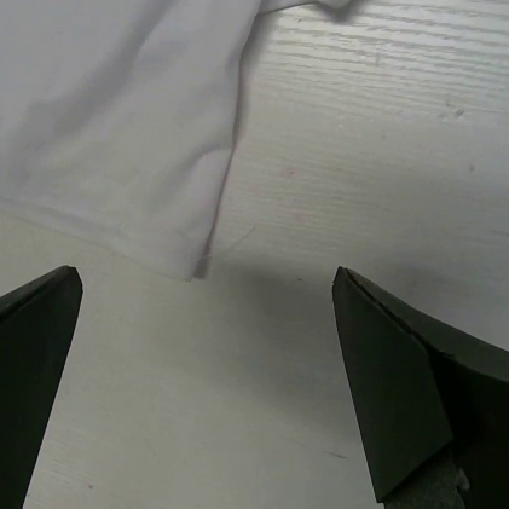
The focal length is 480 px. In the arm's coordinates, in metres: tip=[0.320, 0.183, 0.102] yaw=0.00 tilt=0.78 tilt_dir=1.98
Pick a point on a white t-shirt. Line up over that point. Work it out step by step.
White t-shirt: at (61, 74)
Going straight down, the gripper lands at: (279, 228)
Error right in the picture ≈ -0.121 m
Error up in the picture ≈ 0.076 m
Picture right, in the arm's axes = (cos(yaw), sin(yaw)) = (cos(0.00), sin(0.00)) = (1.000, 0.000)
Picture up, in the arm's axes = (-sin(yaw), cos(yaw)) = (0.000, 1.000)
Move = error right · picture right + error up · picture up = -0.121 · (1.000, 0.000) + 0.076 · (0.000, 1.000) = (-0.121, 0.076) m
New position = tip + move = (0.320, 0.183) + (-0.121, 0.076) = (0.199, 0.259) m
Distance to move = √((-0.121)² + 0.076²) = 0.143 m
Lined up to begin with (within 0.02 m)? 0.143 ≥ 0.02, so no
